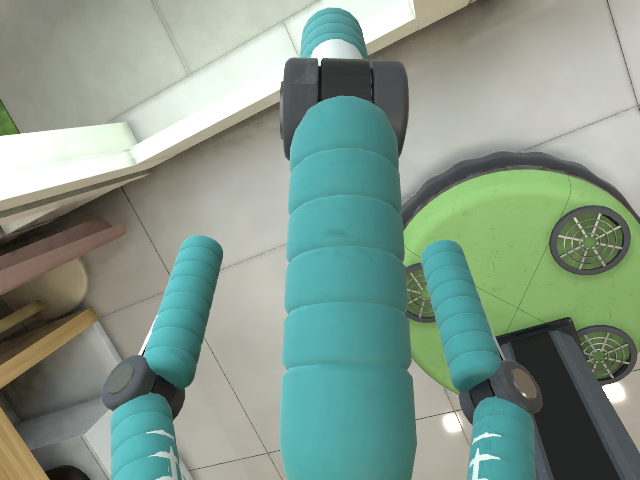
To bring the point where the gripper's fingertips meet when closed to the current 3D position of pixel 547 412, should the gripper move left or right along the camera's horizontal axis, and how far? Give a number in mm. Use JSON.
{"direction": "right", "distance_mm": 358}

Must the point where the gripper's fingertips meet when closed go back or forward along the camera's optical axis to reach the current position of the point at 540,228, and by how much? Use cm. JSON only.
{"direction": "forward", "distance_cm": 74.6}

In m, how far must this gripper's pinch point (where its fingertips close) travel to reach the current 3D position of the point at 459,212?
0.82

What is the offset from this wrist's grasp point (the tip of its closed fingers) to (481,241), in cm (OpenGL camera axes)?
(32.0, -1.1, -77.9)

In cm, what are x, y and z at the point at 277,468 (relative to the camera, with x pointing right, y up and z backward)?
(-14.2, -76.6, -153.3)

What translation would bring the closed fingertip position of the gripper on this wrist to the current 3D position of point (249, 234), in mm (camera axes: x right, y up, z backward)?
(-200, 7, -1155)

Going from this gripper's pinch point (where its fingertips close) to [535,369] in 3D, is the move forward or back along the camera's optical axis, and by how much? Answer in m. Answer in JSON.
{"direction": "forward", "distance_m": 0.698}

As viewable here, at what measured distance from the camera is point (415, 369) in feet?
4.27

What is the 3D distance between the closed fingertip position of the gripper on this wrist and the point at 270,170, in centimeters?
110.5

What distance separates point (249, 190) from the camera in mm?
1245

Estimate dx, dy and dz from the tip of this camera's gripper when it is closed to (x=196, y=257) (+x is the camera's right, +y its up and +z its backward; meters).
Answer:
(-0.039, -0.014, -0.007)

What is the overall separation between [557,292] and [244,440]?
1.11 metres

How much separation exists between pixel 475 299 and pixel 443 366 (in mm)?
951

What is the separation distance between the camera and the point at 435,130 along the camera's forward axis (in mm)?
1091

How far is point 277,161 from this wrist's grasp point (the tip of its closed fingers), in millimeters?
1095

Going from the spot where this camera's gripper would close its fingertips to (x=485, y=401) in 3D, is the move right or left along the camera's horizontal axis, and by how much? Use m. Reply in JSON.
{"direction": "right", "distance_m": 0.039}

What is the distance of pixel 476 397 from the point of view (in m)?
0.12

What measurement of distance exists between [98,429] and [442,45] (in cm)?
141.7

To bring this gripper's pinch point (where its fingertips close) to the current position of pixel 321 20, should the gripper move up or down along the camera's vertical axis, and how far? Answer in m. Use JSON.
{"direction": "up", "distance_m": 0.037}

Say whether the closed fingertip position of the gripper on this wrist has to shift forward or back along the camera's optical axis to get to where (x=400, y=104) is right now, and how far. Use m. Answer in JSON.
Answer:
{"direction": "back", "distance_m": 0.074}
